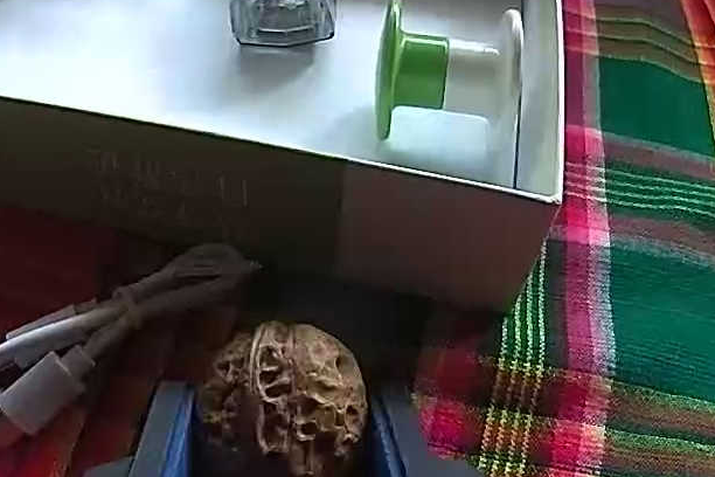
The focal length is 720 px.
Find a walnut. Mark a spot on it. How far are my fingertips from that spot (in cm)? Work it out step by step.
Where the fingertips would meet: pixel (279, 423), depth ≈ 12.9 cm
Walnut: pixel (280, 399), depth ≈ 10.6 cm
Forward = object depth − fingertip depth = 10.6 − 12.9 = -2.3 cm
Right of the fingertips ≈ 0.0 cm
Down from the fingertips ≈ -1.0 cm
Straight-line distance = √(forward² + right² + down²) = √((-2.3)² + 0.0² + (-1.0)²) = 2.5 cm
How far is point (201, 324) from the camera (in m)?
0.142
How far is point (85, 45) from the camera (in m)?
0.198
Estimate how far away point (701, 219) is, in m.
0.156
